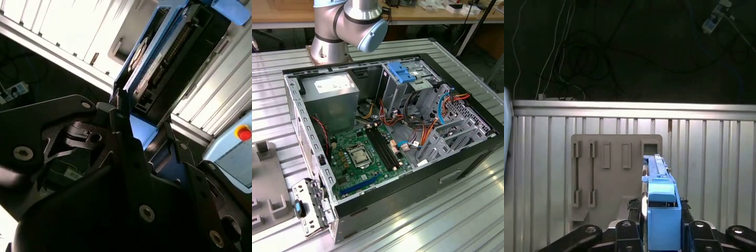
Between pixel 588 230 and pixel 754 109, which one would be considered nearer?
pixel 588 230

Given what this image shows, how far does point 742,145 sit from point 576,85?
3.643 feet

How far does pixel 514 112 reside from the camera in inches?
19.69

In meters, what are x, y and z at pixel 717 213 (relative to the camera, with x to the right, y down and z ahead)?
(0.203, 0.205, 0.467)

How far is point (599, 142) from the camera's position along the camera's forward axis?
0.475m

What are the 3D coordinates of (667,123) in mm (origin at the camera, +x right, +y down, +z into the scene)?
(87, -5, 477)

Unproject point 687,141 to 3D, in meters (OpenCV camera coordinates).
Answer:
(0.135, 0.036, 0.475)

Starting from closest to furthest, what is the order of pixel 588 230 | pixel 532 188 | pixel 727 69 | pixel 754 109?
pixel 588 230
pixel 754 109
pixel 532 188
pixel 727 69

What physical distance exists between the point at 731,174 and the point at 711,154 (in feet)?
0.220

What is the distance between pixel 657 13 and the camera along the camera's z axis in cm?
128.3

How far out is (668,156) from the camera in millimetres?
479

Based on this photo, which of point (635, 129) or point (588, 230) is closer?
point (588, 230)

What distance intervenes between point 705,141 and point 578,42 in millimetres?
1153

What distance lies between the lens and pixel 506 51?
1399 millimetres

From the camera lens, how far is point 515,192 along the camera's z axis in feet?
1.640

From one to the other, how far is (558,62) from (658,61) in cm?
63.6

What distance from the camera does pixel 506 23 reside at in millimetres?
1401

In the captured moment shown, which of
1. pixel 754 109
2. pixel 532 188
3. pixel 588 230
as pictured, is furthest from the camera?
pixel 532 188

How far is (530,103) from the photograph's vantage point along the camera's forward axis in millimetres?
497

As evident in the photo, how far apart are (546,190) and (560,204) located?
0.151 ft

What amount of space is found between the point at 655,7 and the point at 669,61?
34.4 centimetres

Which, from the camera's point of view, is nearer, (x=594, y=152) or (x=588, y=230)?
(x=588, y=230)

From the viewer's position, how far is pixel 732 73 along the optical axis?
1.257 meters
